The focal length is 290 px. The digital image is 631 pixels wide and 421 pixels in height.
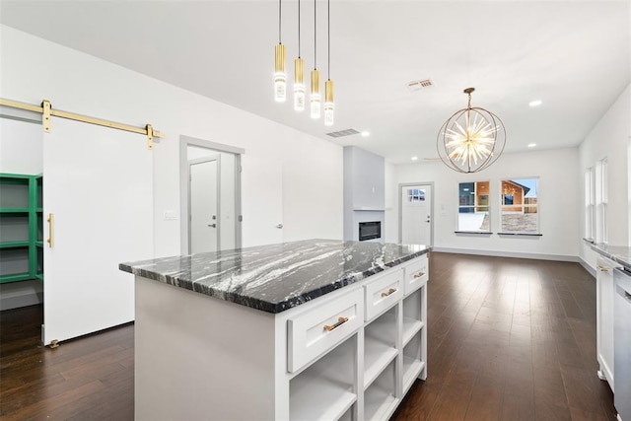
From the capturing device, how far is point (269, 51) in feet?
8.78

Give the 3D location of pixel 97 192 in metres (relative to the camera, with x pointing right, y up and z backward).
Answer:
(-2.07, 0.17, -2.76)

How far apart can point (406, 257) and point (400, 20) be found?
1.82m

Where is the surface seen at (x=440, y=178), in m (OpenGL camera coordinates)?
(3.52, 0.89, -8.22)

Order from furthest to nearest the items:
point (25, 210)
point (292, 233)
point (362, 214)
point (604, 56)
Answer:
point (362, 214) > point (292, 233) > point (25, 210) > point (604, 56)

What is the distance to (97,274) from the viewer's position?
2768mm

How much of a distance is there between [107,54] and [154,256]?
203 cm

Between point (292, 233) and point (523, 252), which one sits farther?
point (523, 252)

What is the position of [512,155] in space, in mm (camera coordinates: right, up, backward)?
(4904, 1376, -7250)

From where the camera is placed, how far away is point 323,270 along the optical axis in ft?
4.11

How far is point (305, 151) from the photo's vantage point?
5367 mm

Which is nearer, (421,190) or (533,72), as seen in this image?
(533,72)

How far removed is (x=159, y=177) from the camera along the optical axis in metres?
3.25

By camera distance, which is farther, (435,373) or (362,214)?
(362,214)

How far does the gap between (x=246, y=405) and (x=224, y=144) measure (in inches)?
137

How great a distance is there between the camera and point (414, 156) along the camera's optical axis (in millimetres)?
7617

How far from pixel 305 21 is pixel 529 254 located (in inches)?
298

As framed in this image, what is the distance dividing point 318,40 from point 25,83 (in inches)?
97.1

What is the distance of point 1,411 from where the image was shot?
1.67 metres

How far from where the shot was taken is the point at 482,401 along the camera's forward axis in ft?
5.88

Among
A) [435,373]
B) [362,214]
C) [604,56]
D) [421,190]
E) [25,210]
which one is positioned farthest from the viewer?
[421,190]

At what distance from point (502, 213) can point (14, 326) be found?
29.6 feet

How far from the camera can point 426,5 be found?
2.06m
